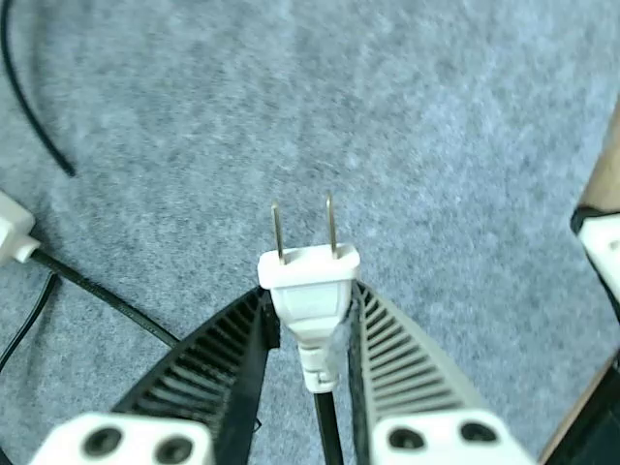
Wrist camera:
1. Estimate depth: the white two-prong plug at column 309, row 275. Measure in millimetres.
About 109 mm.
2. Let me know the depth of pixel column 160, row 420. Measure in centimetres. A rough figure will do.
It's roughly 8 cm from the lens.
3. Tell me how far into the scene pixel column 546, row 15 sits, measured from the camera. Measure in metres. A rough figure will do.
Somewhere near 0.16 m.
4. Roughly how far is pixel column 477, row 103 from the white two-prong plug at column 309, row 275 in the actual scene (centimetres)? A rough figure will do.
About 11 cm, straight-line.
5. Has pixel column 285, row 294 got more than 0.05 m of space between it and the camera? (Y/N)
Y
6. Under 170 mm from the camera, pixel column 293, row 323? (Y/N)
Y
